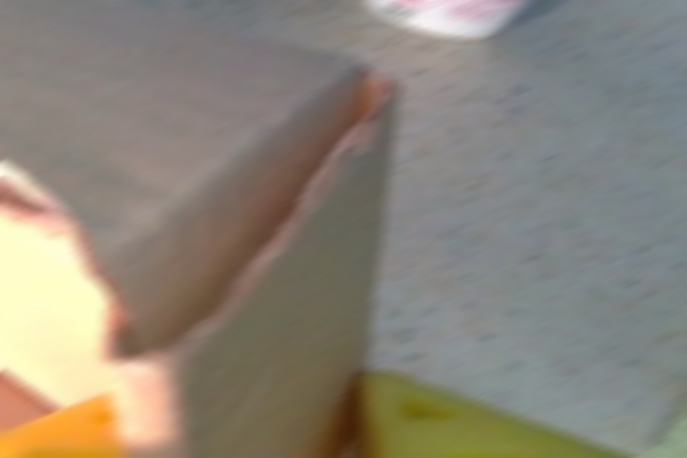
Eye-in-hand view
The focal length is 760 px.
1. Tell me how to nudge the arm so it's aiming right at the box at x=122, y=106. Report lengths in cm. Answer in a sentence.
Adjust 1.3 cm left and 4.5 cm up.
